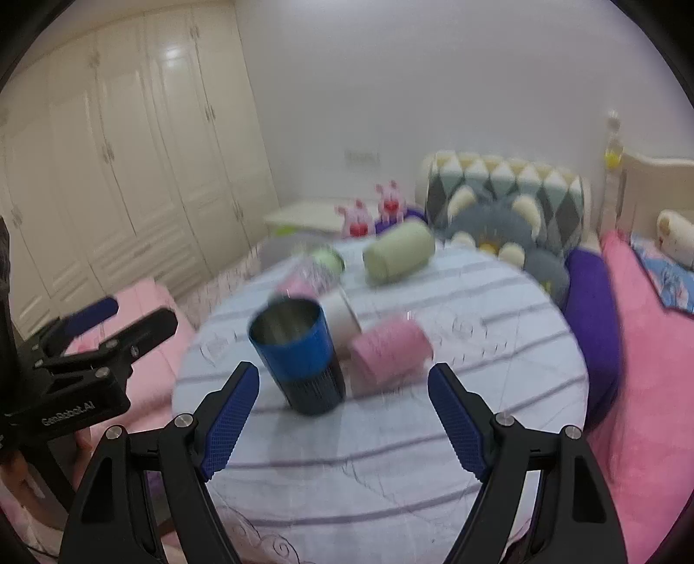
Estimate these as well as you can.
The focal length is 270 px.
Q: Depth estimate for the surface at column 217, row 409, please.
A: 7.9 centimetres
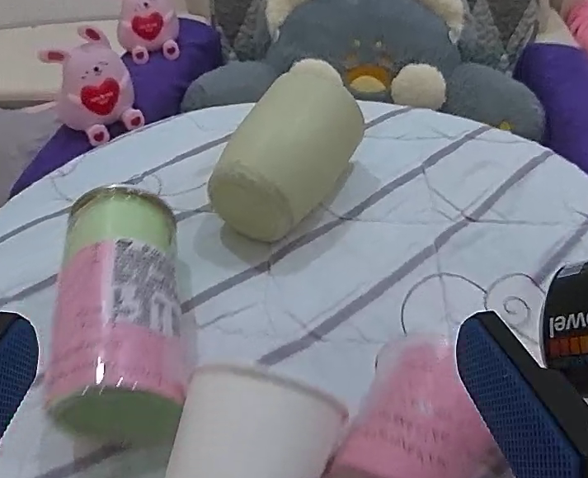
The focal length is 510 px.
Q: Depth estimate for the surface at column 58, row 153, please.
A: 64.5 centimetres
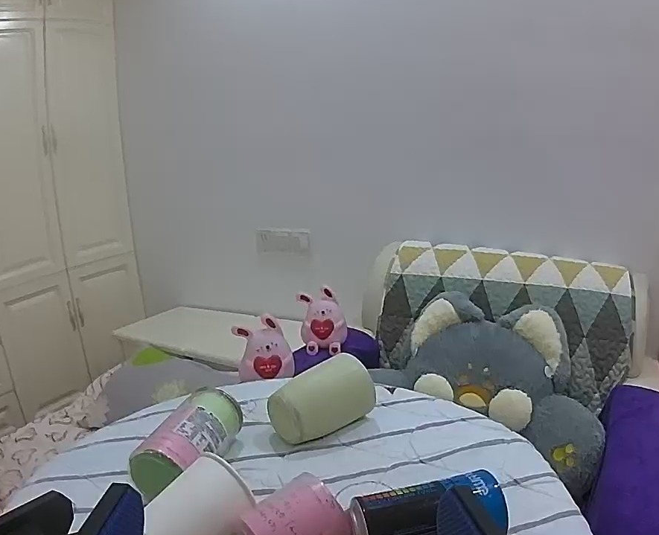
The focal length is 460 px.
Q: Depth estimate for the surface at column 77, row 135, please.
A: 185.5 centimetres
